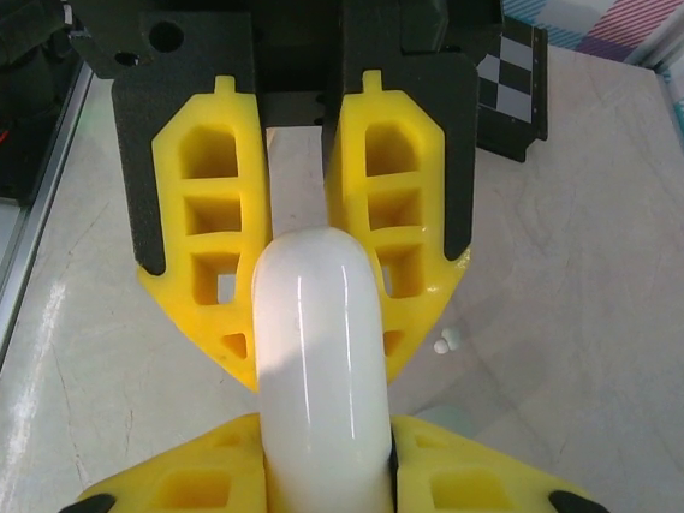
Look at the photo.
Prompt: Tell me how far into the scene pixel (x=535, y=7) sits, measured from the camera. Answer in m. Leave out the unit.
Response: 0.673

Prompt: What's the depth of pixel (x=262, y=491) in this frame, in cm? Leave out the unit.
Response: 6.7

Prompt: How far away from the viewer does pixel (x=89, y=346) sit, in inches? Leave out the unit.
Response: 13.5

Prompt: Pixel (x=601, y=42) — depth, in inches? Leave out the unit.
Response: 28.5

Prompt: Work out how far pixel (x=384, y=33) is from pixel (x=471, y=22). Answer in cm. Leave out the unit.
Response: 3.8

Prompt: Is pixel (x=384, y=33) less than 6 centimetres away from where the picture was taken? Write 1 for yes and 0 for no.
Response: 0

